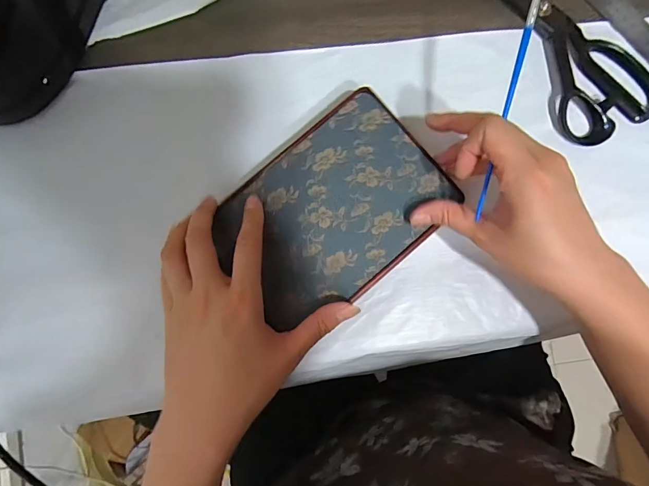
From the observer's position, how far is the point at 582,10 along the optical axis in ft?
1.15

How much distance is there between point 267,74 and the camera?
1.116 feet

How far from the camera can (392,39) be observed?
0.35m

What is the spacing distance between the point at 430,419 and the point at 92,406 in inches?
11.37

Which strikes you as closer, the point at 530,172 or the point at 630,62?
the point at 530,172

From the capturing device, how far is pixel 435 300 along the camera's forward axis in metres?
0.33

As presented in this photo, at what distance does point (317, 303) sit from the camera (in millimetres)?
304

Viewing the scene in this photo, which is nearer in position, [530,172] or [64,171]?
[530,172]

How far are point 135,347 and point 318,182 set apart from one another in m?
0.22

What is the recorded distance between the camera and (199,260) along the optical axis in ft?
0.88

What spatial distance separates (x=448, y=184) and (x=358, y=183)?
72 millimetres

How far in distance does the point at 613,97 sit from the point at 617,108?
0.034ft

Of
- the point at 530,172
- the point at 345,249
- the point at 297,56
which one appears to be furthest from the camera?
the point at 297,56

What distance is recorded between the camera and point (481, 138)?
24.8 centimetres

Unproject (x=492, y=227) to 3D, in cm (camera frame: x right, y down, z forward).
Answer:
(11.8, -1.1, 27.1)

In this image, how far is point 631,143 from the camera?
342 millimetres

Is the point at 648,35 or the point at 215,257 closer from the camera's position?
the point at 215,257

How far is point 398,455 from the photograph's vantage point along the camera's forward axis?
0.29m

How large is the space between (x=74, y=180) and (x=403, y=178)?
275 millimetres

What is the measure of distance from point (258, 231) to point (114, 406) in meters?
0.20

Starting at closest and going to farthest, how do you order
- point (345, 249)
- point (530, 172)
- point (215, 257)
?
point (530, 172), point (215, 257), point (345, 249)

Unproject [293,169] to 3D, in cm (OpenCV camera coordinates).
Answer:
(-2.4, -5.9, 31.1)

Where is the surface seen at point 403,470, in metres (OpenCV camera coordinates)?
(0.056, 0.161, 0.272)
